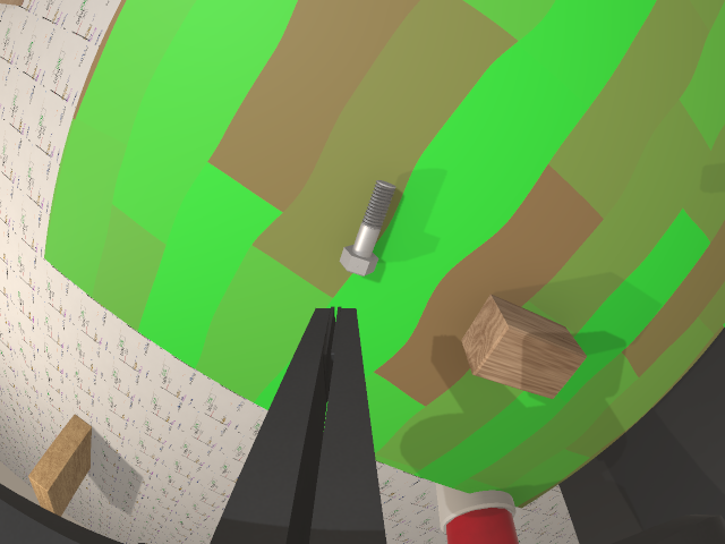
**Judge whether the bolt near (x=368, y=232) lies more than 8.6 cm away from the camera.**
yep

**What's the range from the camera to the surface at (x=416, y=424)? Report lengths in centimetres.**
28.3 cm

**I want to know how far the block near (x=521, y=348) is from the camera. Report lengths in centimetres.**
19.9 cm

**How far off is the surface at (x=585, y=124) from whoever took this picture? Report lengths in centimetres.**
18.0 cm

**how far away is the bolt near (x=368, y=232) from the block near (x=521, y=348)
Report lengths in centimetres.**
11.4 cm

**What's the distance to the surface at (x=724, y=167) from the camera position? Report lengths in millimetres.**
176 mm

